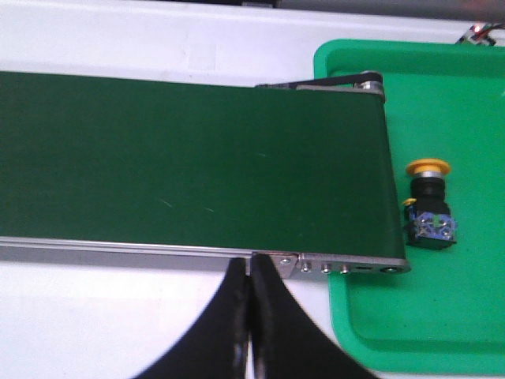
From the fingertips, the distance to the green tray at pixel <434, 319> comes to 26.9 centimetres.
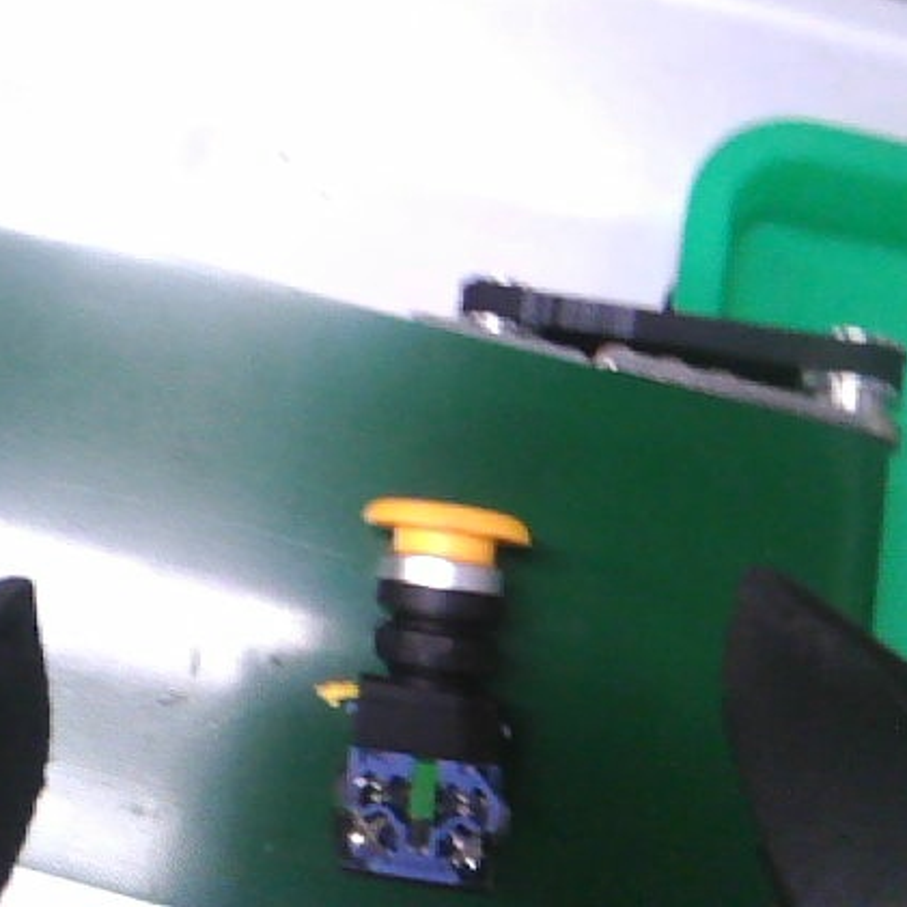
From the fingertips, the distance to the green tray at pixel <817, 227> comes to 29.2 centimetres.
